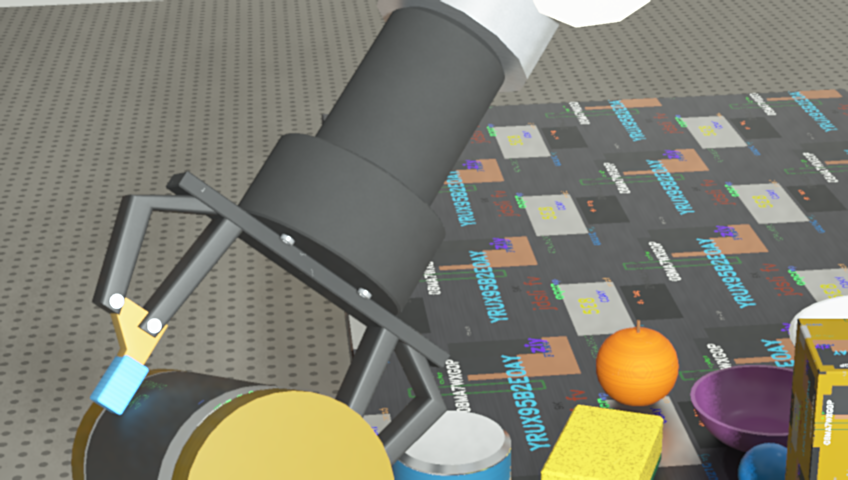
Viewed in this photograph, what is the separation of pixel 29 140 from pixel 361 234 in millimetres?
3638

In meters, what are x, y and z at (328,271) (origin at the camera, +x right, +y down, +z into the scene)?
(-0.033, 0.011, 0.575)

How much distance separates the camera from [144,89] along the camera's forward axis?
4420 millimetres

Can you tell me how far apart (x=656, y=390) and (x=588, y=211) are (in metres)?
0.420

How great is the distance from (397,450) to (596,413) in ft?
2.055

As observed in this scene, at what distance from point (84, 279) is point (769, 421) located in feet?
7.363

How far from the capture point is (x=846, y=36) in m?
4.760

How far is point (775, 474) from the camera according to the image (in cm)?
111.9

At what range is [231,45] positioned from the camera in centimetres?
479.0

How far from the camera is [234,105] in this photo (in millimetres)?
4280

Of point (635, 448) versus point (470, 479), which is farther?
point (635, 448)

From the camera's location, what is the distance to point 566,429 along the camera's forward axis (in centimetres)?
117.6

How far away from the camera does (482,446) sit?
100.7cm

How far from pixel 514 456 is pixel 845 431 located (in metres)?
0.316

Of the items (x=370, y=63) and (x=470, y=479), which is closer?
(x=370, y=63)

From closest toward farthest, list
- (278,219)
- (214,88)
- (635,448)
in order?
1. (278,219)
2. (635,448)
3. (214,88)

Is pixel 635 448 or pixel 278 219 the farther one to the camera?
pixel 635 448

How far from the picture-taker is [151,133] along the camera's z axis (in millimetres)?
4090

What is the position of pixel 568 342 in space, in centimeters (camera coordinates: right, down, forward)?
(12.0, 8.5, 138.0)

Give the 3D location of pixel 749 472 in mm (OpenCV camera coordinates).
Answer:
(221, 158, 1127)

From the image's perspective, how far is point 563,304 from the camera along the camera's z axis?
1.449 metres

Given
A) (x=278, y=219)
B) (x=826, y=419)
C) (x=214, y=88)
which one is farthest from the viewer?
(x=214, y=88)

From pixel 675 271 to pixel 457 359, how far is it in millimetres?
262
